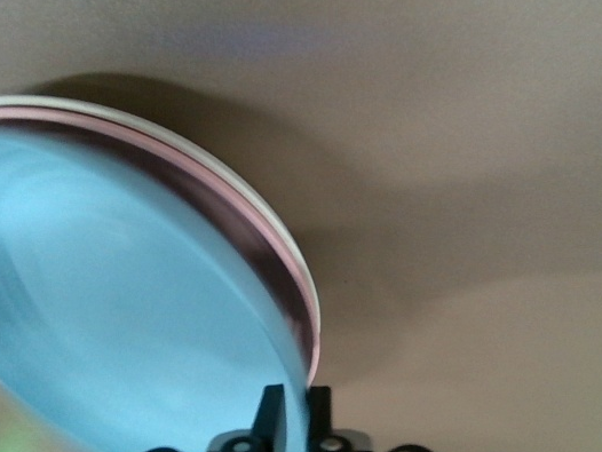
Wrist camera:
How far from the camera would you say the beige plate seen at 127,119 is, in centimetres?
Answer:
~16.4 centimetres
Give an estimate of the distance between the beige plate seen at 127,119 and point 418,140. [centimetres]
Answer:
~10.6 centimetres
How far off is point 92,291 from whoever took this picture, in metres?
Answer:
~0.201 metres
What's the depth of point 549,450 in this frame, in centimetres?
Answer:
~25.9 centimetres
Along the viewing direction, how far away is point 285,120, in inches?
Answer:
~6.7 inches
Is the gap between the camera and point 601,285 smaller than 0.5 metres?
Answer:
yep
